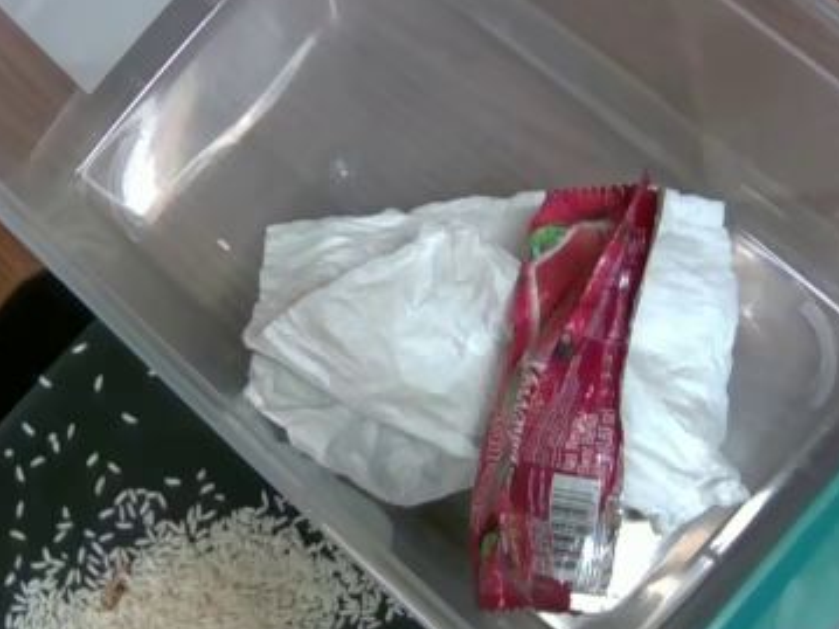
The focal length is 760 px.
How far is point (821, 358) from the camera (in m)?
0.276
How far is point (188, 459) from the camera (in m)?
0.305
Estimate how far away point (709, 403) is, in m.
0.261
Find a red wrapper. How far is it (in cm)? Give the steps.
Location: (545, 506)
Endpoints: (534, 607), (585, 190)
Size in pixels = sqrt((585 - 534)^2 + (607 - 190)^2) = 420 px
Real size: about 12.7 cm
Distance = focal length * real size / size in pixels = 760 * 12.7 / 420 = 23.0 cm
